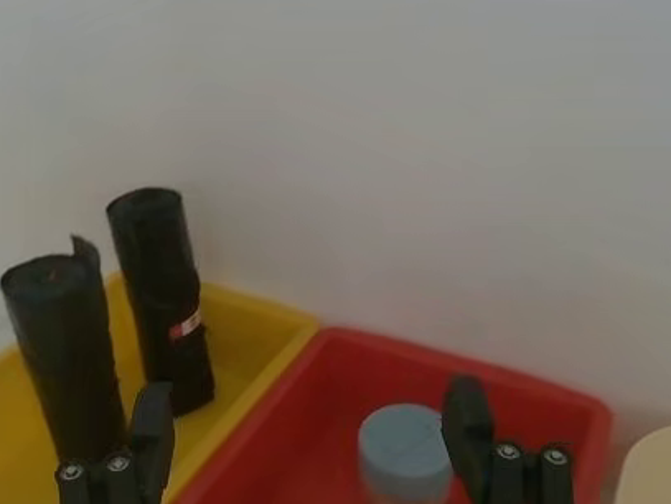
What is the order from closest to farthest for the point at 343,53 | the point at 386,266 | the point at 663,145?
the point at 663,145
the point at 343,53
the point at 386,266

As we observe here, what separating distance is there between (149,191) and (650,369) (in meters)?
0.304

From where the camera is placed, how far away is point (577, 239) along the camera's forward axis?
0.347 m

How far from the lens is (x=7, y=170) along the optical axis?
0.533 meters

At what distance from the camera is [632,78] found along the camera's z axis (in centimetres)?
30.0

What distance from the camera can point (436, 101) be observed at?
0.348m

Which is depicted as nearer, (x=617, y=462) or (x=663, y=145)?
(x=663, y=145)

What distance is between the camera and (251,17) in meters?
0.372

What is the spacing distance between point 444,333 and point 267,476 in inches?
5.45

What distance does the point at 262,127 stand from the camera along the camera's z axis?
40.5 cm

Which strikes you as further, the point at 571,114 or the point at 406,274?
the point at 406,274

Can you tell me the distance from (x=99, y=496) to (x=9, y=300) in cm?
20.3

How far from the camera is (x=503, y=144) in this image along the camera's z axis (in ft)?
1.120

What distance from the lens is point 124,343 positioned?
468 millimetres

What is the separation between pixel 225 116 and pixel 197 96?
23mm

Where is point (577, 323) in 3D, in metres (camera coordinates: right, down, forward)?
(0.133, 0.040, 0.369)

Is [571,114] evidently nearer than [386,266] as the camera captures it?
Yes

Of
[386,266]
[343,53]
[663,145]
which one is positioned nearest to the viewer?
[663,145]

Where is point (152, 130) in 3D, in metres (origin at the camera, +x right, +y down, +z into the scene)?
(-0.128, -0.085, 0.444)

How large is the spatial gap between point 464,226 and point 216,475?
19.0cm

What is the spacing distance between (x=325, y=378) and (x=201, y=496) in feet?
0.422

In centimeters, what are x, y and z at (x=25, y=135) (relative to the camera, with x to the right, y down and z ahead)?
(-25.0, -9.4, 50.3)

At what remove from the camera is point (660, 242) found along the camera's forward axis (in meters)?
0.327
